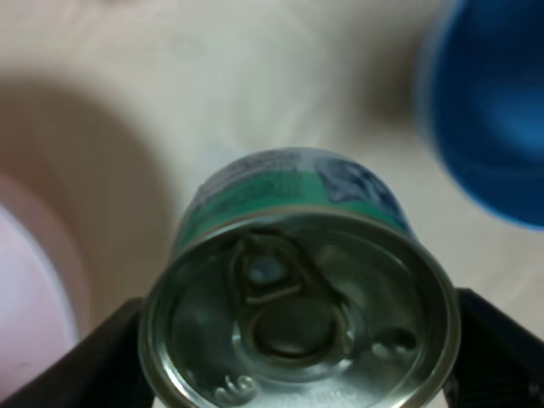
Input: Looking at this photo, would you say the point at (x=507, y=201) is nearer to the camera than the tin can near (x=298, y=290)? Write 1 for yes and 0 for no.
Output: 0
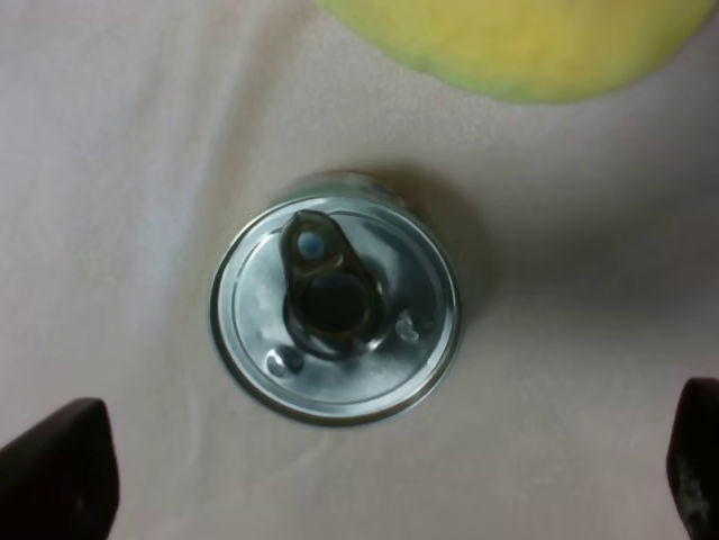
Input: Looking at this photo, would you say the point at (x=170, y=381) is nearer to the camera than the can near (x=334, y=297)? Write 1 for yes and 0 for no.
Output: 0
